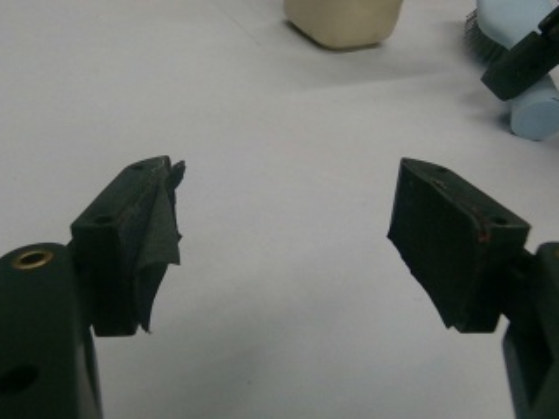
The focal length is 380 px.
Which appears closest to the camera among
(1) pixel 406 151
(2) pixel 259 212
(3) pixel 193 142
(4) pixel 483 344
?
(4) pixel 483 344

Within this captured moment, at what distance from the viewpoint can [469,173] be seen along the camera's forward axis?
0.227 metres

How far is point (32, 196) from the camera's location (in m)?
0.161

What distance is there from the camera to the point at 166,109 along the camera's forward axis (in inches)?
8.77

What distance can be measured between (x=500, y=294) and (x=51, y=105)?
22.8 cm

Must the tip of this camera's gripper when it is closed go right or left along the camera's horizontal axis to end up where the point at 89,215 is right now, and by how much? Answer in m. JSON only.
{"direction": "left", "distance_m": 0.040}

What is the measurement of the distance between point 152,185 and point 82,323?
40 millimetres

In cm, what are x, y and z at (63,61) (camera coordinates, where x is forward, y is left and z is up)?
(24.1, 14.1, 9.6)

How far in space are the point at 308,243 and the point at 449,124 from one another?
6.23 inches

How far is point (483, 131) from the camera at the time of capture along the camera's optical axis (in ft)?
0.868

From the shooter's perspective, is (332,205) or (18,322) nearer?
(18,322)

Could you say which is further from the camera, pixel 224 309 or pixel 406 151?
pixel 406 151

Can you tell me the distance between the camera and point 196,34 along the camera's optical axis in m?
0.302

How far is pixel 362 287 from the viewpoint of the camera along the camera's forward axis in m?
0.158

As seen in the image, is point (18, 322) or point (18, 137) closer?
point (18, 322)

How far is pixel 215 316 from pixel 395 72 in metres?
0.254

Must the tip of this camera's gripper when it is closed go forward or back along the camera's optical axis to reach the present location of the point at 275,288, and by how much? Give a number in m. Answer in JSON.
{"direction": "forward", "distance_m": 0.042}

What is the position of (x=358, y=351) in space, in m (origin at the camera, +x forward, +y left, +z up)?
(0.138, -0.029, -0.051)

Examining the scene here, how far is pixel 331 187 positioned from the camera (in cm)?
19.7

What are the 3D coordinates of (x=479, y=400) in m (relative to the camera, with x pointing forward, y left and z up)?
(0.133, -0.069, -0.067)

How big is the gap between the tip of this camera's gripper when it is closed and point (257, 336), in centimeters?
5.7

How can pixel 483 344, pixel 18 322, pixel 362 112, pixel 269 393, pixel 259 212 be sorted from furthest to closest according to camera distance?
pixel 362 112, pixel 259 212, pixel 483 344, pixel 269 393, pixel 18 322

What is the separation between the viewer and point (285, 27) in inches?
13.35

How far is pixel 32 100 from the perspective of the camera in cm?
20.7

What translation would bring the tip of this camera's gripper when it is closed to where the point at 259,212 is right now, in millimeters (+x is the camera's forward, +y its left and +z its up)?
(69, 10, -6)

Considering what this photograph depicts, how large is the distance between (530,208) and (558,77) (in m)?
0.219
